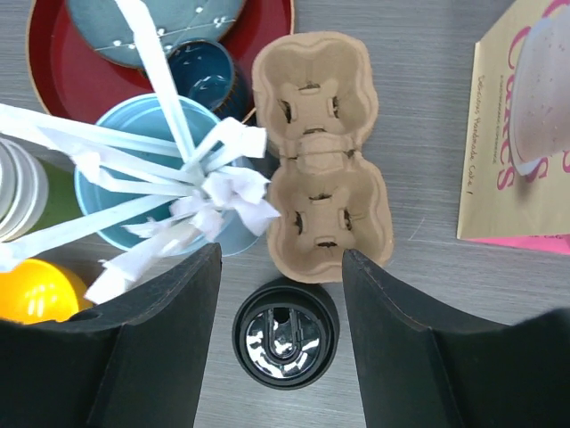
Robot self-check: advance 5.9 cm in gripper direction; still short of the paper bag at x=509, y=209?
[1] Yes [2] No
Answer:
[1] Yes
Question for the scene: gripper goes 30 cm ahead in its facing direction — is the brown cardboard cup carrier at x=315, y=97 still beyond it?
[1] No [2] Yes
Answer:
[1] No
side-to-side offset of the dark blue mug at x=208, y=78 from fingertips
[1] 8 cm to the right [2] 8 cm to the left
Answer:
[2] 8 cm to the left
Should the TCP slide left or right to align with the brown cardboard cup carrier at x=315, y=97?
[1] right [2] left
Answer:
[1] right
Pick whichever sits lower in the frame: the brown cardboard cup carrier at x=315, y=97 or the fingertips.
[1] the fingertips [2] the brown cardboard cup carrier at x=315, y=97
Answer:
[1] the fingertips
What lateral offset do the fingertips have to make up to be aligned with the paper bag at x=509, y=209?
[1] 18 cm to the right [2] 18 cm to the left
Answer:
[1] 18 cm to the right
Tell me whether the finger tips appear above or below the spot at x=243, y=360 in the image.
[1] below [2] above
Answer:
[2] above
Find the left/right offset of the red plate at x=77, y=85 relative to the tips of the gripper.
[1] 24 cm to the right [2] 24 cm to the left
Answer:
[2] 24 cm to the left
